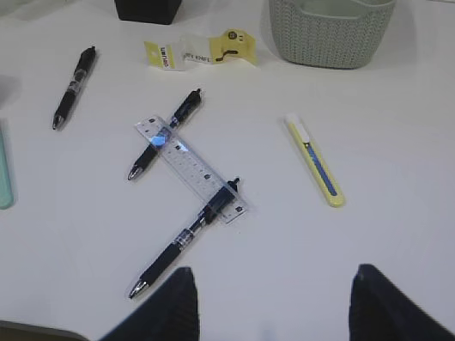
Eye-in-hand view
Q1. Would the green basket at column 334, row 29 be right of centre in a horizontally flipped copy of this image?
A1. no

Q2. Say the yellow knife at column 317, row 160 is blown leftward. Does it drift toward the middle or the edge of the image?
A2. the middle

